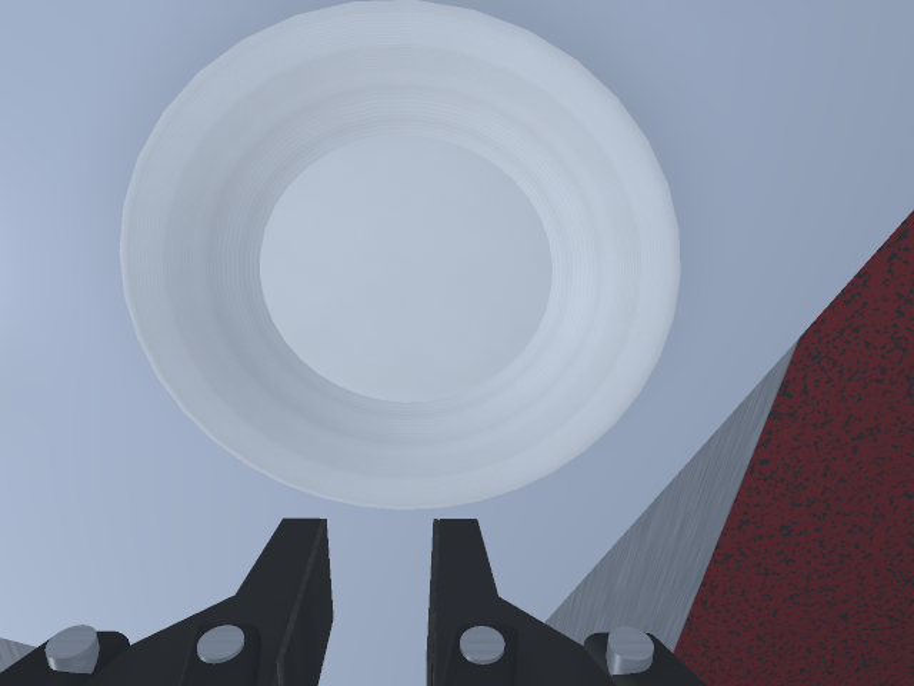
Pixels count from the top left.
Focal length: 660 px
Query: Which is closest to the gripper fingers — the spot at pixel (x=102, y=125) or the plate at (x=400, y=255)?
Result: the plate at (x=400, y=255)
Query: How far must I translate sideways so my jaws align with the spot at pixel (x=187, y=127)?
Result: 7.4 cm left
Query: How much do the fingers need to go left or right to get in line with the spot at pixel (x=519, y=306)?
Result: 3.7 cm right
